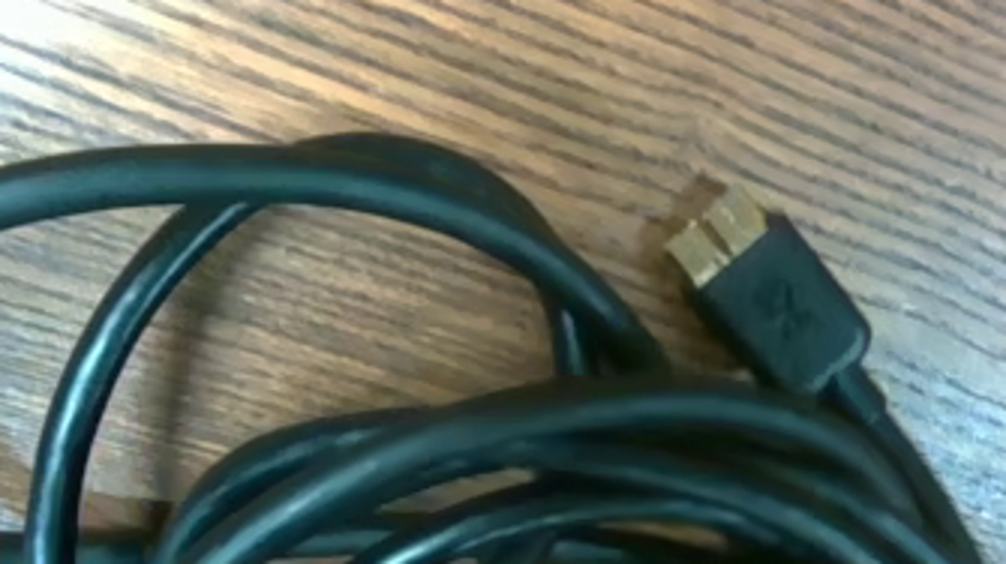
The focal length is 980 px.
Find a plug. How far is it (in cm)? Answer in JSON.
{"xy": [785, 322], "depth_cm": 12.1}
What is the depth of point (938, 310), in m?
0.134
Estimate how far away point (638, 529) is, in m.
0.129
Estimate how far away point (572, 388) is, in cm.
10.4
